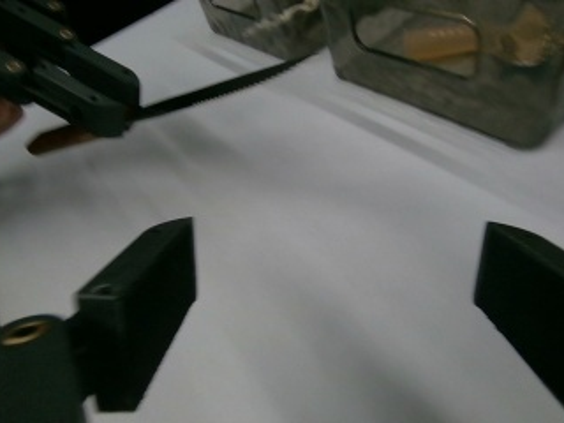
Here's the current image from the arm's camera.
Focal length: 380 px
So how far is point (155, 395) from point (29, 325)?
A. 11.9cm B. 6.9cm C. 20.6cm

A

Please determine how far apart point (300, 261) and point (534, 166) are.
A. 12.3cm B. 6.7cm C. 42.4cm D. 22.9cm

A

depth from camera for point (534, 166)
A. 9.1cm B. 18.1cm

B

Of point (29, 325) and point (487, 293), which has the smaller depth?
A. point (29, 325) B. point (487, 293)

A

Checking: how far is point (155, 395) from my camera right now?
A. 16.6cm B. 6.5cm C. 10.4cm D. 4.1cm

A

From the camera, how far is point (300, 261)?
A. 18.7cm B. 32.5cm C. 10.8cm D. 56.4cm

A

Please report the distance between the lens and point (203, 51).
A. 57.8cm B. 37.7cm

B

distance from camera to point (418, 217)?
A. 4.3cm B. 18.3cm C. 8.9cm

B

